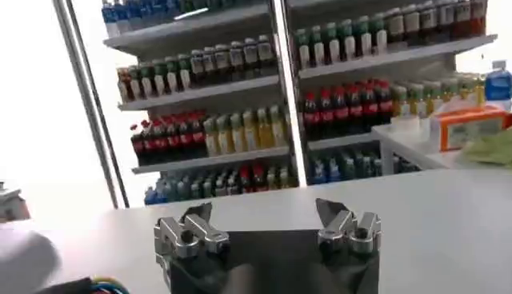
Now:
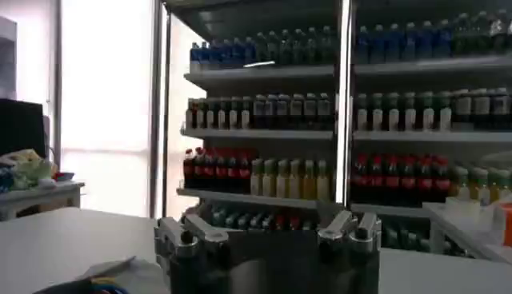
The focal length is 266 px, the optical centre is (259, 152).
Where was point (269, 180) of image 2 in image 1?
[224, 137]
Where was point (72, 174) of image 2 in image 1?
[2, 183]
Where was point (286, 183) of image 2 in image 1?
[243, 136]
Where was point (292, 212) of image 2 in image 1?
[254, 163]
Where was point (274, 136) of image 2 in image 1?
[220, 91]
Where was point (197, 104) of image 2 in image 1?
[128, 73]
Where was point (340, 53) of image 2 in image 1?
out of view
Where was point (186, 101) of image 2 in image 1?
[115, 72]
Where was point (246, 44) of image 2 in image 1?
out of view
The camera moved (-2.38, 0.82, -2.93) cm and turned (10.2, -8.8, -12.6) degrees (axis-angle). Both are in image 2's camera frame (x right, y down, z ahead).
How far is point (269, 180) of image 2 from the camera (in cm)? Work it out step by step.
Match in image 1: (224, 137)
Lens distortion: small
Corrected for the turn = (224, 137) rotated by (-10.2, 8.8, 12.6) degrees = (264, 181)
Parallax in x = 264 - 269 = -5 px, too small to triangulate
Estimated depth ≈ 143.4 cm
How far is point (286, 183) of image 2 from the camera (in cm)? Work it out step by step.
Match in image 1: (243, 136)
Lens distortion: small
Corrected for the turn = (243, 136) rotated by (-10.2, 8.8, 12.6) degrees = (282, 185)
Parallax in x = 282 - 286 = -4 px, too small to triangulate
Estimated depth ≈ 140.8 cm
